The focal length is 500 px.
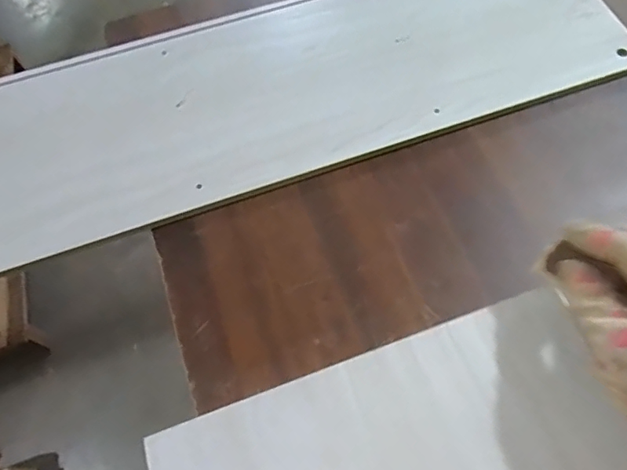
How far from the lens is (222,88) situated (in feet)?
2.041

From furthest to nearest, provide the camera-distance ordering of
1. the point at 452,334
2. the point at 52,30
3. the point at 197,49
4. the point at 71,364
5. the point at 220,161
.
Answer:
the point at 52,30 → the point at 71,364 → the point at 197,49 → the point at 220,161 → the point at 452,334

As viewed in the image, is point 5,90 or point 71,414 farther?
point 71,414

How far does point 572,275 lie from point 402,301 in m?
0.215

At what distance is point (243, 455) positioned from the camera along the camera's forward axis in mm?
307

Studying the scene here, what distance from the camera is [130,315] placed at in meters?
1.465

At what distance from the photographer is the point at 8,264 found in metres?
0.545

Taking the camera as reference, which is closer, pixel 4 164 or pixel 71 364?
pixel 4 164

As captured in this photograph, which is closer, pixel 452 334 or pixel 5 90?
pixel 452 334

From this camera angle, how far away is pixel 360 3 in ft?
2.196

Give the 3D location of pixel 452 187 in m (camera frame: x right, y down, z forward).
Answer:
(0.154, -0.052, 0.536)

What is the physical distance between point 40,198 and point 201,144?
187mm

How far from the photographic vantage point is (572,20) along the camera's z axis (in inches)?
24.20

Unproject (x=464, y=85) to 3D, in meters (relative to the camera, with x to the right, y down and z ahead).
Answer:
(0.183, -0.180, 0.587)

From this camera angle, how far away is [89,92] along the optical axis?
0.647m

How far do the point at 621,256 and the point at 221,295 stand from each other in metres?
0.372

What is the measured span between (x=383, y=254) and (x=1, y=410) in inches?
49.60

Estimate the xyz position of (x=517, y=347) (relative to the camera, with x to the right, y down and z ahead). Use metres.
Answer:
(0.133, 0.073, 0.312)

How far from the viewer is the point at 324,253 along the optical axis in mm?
524

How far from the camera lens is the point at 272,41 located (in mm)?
640

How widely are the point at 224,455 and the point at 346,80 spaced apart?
0.446 m

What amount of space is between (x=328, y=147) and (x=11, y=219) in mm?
363

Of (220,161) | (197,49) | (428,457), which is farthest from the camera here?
(197,49)
